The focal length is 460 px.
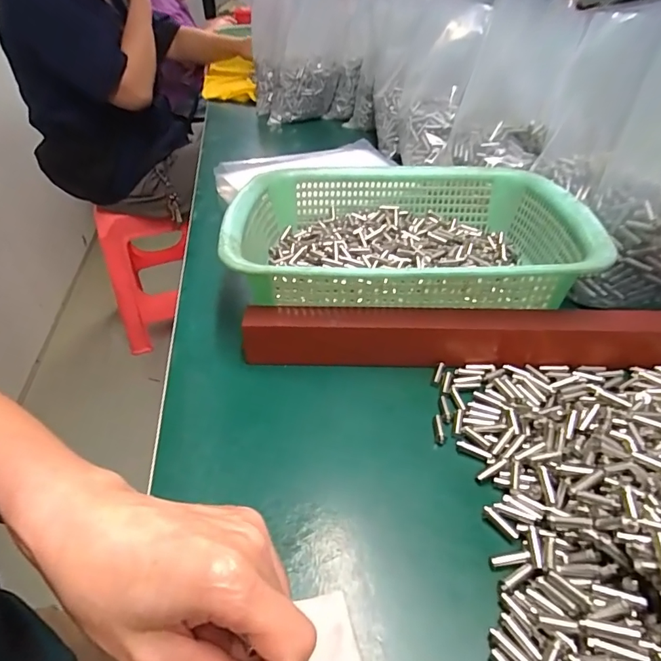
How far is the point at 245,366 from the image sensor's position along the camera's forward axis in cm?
35.2

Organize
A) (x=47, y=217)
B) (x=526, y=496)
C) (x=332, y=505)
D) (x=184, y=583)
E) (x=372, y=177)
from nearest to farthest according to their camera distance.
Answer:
(x=184, y=583), (x=526, y=496), (x=332, y=505), (x=372, y=177), (x=47, y=217)

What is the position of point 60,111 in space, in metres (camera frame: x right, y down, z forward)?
(-0.629, -0.510, 1.062)

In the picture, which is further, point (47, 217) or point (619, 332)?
point (47, 217)

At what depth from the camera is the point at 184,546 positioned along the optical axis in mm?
174

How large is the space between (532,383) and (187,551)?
25.3 cm

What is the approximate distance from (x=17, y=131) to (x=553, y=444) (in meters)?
1.40

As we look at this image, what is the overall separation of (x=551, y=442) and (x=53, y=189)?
4.599 feet

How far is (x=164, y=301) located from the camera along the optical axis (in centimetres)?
147.8

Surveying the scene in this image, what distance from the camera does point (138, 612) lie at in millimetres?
163

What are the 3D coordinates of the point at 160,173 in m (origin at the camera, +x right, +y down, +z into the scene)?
(-0.457, -0.423, 1.232)

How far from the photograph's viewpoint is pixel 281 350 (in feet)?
1.12

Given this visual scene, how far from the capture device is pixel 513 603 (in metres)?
0.21

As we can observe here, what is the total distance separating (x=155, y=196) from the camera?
4.145 ft

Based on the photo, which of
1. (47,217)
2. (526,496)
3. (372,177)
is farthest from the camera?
(47,217)

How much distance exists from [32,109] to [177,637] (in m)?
1.31

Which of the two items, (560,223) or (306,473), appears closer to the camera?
(306,473)

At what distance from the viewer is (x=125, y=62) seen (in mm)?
987

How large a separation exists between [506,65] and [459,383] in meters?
0.43

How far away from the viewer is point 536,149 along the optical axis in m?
0.51

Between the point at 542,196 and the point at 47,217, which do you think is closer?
the point at 542,196

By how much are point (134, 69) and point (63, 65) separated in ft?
0.52

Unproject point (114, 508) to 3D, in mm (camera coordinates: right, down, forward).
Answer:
(-89, 74, 189)
